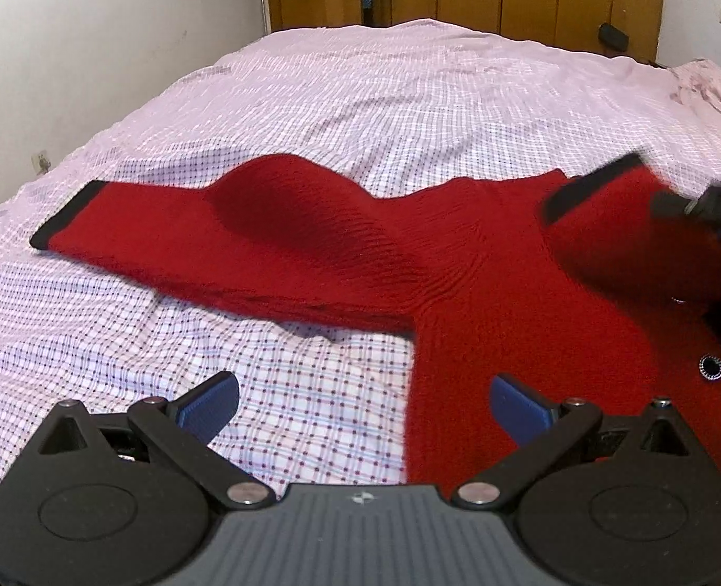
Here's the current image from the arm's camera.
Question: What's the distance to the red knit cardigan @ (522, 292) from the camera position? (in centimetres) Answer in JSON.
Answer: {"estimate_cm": 25.1}

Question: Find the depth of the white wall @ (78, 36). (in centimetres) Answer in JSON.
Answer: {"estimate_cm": 115.9}

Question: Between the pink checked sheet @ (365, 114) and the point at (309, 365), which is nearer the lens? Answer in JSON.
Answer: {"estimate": "point at (309, 365)"}

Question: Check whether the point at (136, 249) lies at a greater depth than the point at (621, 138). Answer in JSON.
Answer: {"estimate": false}

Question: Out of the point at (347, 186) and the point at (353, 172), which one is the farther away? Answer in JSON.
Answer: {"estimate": "point at (353, 172)"}

